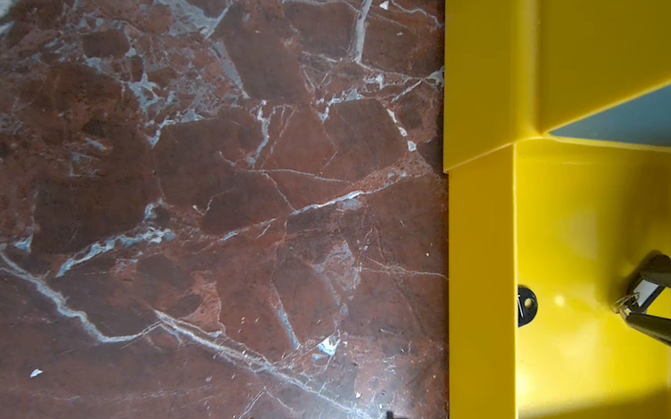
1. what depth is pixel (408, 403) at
19.5 centimeters.
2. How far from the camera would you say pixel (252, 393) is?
17.8 centimeters.
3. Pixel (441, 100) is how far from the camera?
21.6 centimeters.
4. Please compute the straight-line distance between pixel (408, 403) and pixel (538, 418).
9.2 centimeters.
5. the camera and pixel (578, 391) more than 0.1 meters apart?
Yes.
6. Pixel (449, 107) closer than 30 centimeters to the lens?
Yes.
